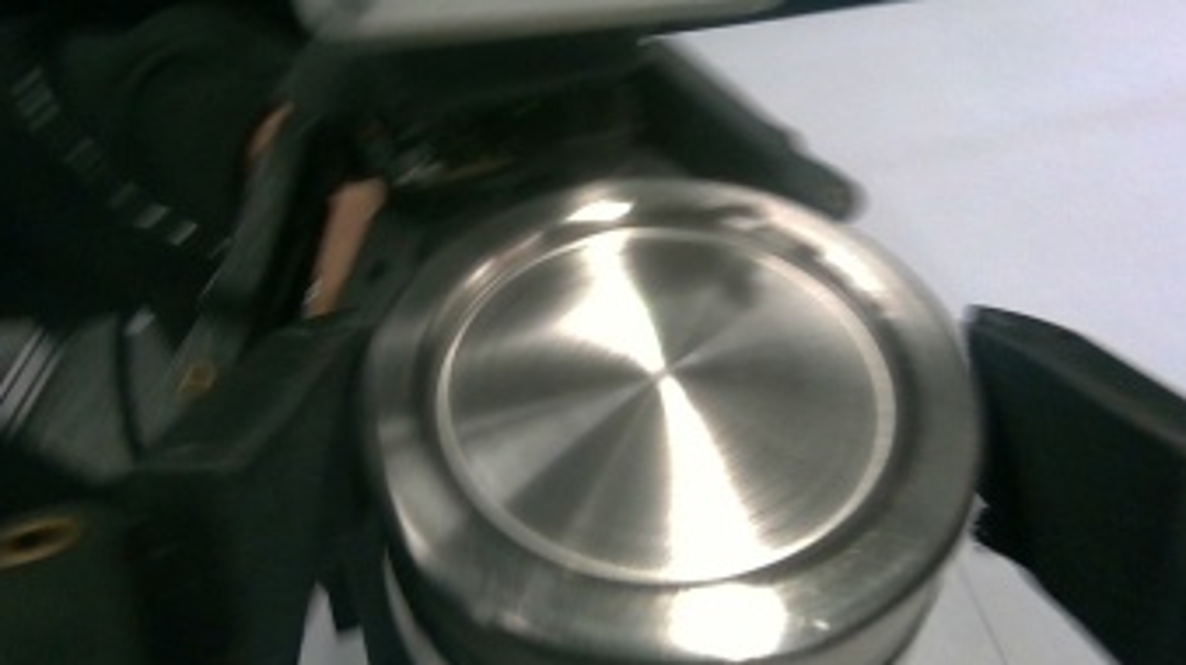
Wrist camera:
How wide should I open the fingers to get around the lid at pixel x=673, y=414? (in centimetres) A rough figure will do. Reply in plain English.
The span of the lid at pixel x=673, y=414 from edge to edge is 6 centimetres.

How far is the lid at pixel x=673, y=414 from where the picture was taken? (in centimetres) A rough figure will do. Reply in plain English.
From the lens, the lid at pixel x=673, y=414 is about 8 centimetres away.

